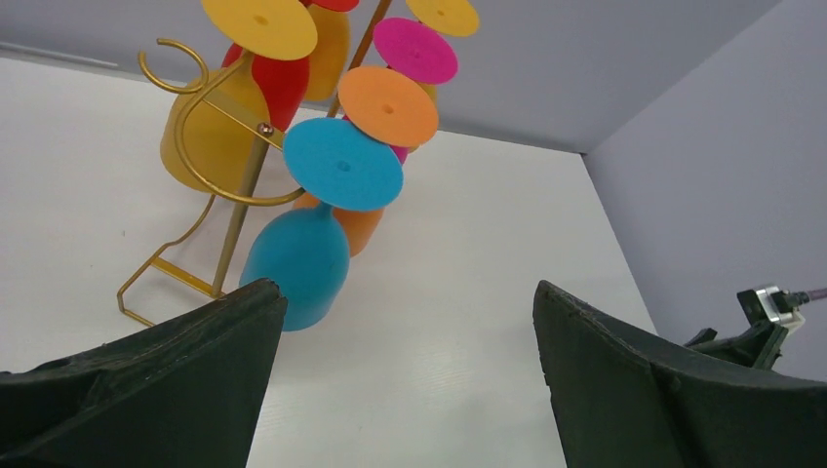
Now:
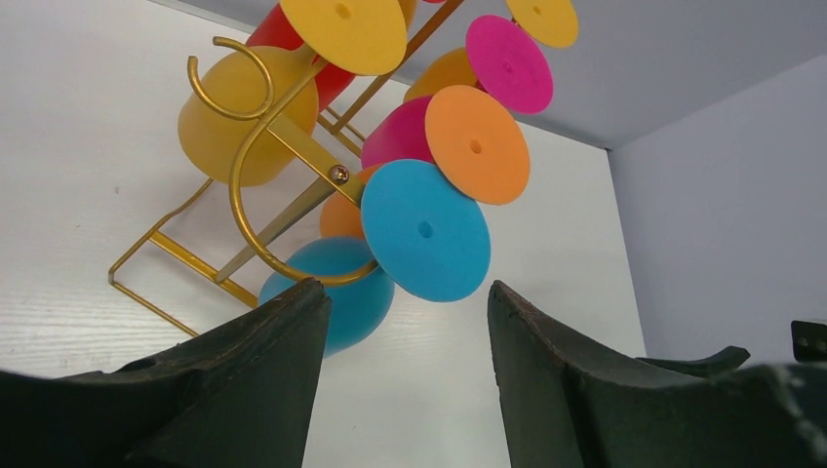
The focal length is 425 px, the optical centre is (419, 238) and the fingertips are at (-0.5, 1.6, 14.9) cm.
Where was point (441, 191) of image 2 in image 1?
[357, 140]
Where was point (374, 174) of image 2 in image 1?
[291, 126]
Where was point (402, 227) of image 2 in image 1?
[322, 164]
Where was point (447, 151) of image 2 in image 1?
[360, 112]
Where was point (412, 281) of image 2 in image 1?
[335, 199]
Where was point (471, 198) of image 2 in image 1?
[385, 143]
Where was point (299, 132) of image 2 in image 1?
[240, 107]
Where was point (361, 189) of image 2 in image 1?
[282, 138]
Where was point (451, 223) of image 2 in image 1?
[366, 161]
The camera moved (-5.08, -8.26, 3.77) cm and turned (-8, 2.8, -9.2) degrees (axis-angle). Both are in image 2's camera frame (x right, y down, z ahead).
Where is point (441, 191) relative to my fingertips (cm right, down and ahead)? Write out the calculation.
Match in image 1: (357, 140)
Lens distortion: small
Corrected for the turn = (357, 140) rotated by (8, -2.8, 9.2) degrees = (355, 63)
Parallax in y = 63 - 191 = -128 px
Pixels from centre = 63 - 238 = -175 px
Depth = (focal length * move down - pixels from centre * move ahead) / parallax = (425 * (-8.26) - (-175) * 3.77) / (-128) = (-3510.5 - (-659.75)) / (-128) = -2850.75 / (-128) = 22.3 cm
Right of the camera = (x - centre x) * depth / focal length = (441 - 419) * 22.3 / 425 = 1.2 cm
Down from the camera = (y - centre y) * depth / focal length = (191 - 238) * 22.3 / 425 = -2.5 cm
From the fingertips = (right, down, depth) - fingertips = (1.2, -2.5, 22.3) - (-0.5, 1.6, 14.9) = (1.7, -4.1, 7.4) cm
Between the fingers? no
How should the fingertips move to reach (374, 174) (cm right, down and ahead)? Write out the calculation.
Match in image 1: (291, 126)
Lens distortion: small
Corrected for the turn = (291, 126) rotated by (8, -2.8, 9.2) degrees = (287, 35)
Parallax in y = 35 - 174 = -139 px
Pixels from centre = 35 - 238 = -203 px
Depth = (focal length * move down - pixels from centre * move ahead) / parallax = (425 * (-8.26) - (-203) * 3.77) / (-139) = (-3510.5 - (-765.31)) / (-139) = -2745.19 / (-139) = 19.7 cm
Right of the camera = (x - centre x) * depth / focal length = (374 - 419) * 19.7 / 425 = -2.1 cm
Down from the camera = (y - centre y) * depth / focal length = (174 - 238) * 19.7 / 425 = -3.0 cm
From the fingertips = (right, down, depth) - fingertips = (-2.1, -3.0, 19.7) - (-0.5, 1.6, 14.9) = (-1.6, -4.6, 4.8) cm
Between the fingers? no
